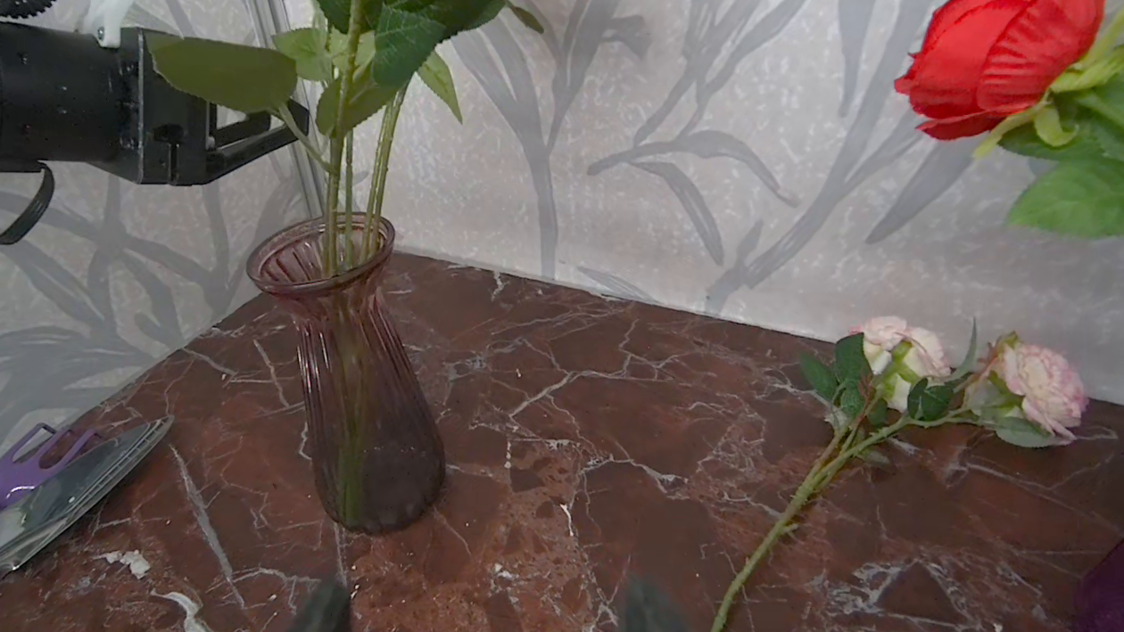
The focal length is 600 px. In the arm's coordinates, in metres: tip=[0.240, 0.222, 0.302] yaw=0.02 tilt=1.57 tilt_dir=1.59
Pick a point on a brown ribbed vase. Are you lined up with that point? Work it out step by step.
Brown ribbed vase: pixel (363, 407)
Going straight down, the gripper lands: below the picture
Error right in the picture ≈ -0.103 m
Error up in the picture ≈ 0.272 m
Picture right, in the arm's axes = (cos(yaw), sin(yaw)) = (cos(0.02), sin(0.02)) = (1.000, 0.020)
Picture up, in the arm's axes = (-sin(yaw), cos(yaw)) = (-0.020, 1.000)
Move = error right · picture right + error up · picture up = -0.103 · (1.000, 0.020) + 0.272 · (-0.020, 1.000) = (-0.108, 0.270) m
Target = tip + move = (0.240, 0.222) + (-0.108, 0.270) = (0.132, 0.492) m
Distance to move = √((-0.108)² + 0.270²) = 0.291 m
Lined up (within 0.02 m)? 0.291 ≥ 0.02, so no
